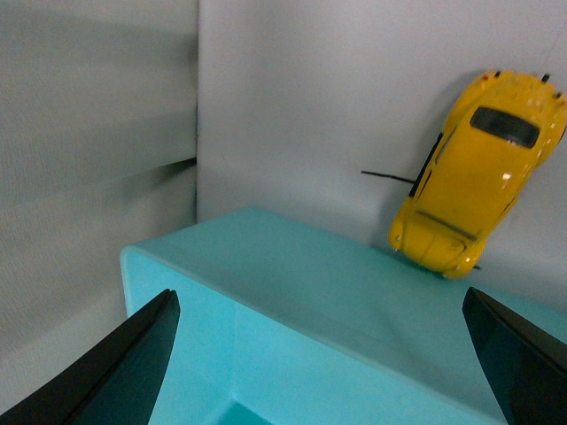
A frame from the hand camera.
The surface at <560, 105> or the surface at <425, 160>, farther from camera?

Seen from the camera, of the surface at <560, 105> and the surface at <425, 160> the further one is the surface at <425, 160>.

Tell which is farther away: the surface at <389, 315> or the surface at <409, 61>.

Comparing how far the surface at <389, 315> and the surface at <409, 61> are from the camera, the farther is the surface at <409, 61>.

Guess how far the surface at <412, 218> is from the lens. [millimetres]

Relative to the camera, the surface at <412, 218> sits at a depth of 180 mm.

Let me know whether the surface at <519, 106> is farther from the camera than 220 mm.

No.

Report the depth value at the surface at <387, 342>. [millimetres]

Along the camera's viewing axis, the surface at <387, 342> is 133 mm out.

